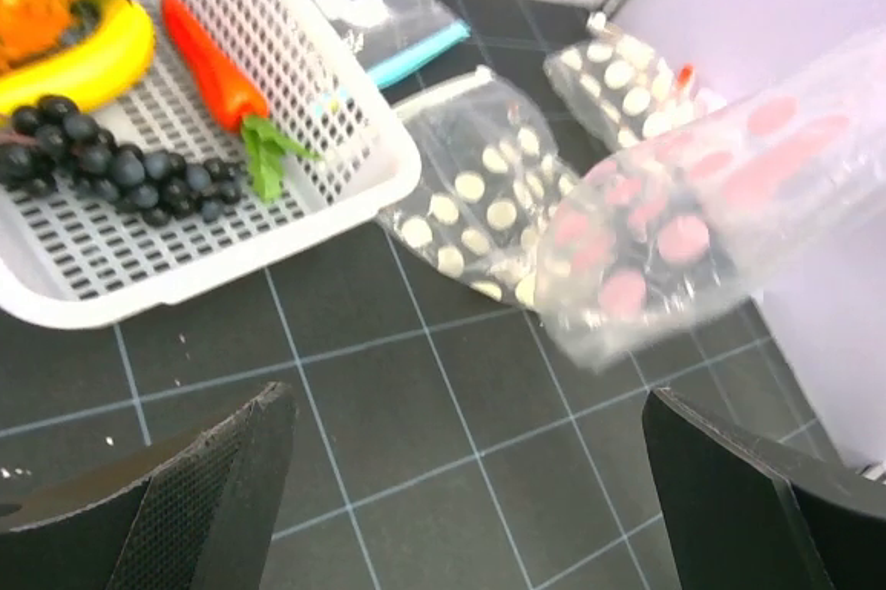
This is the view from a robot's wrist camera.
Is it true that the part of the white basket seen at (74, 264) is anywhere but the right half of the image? yes
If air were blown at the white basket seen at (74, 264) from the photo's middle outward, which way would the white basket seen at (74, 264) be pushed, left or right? left
